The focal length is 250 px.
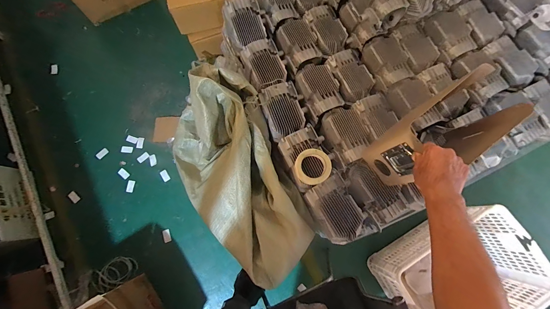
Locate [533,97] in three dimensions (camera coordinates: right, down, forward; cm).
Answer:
(93.9, -20.8, 89.4)

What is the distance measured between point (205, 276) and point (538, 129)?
151.4 cm

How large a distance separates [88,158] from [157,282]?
75.9 centimetres

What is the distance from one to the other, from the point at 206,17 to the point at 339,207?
1.222 metres

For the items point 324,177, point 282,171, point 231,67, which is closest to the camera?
point 324,177

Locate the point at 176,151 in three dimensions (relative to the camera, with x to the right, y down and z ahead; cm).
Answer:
(-40.2, -1.4, 100.2)

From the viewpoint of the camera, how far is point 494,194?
1.549m

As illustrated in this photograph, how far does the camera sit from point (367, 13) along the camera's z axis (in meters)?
0.895

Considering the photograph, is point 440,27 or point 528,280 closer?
point 440,27

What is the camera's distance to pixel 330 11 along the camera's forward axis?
1.026m

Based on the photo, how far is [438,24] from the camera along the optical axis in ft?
3.177

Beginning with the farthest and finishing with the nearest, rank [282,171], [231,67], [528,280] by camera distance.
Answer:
[528,280] → [231,67] → [282,171]

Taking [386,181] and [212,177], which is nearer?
[386,181]

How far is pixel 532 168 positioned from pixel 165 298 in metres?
2.194

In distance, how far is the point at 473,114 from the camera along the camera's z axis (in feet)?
2.908

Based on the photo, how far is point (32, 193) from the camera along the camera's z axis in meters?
1.163

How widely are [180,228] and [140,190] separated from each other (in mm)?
309

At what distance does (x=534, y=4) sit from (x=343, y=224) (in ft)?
3.483

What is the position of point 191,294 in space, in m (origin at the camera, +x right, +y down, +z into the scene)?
(-0.426, 0.712, 1.251)

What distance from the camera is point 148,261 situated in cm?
127.7

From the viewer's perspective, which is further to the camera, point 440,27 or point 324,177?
point 440,27

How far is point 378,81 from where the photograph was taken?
947 mm

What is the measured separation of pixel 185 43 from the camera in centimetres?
155.6
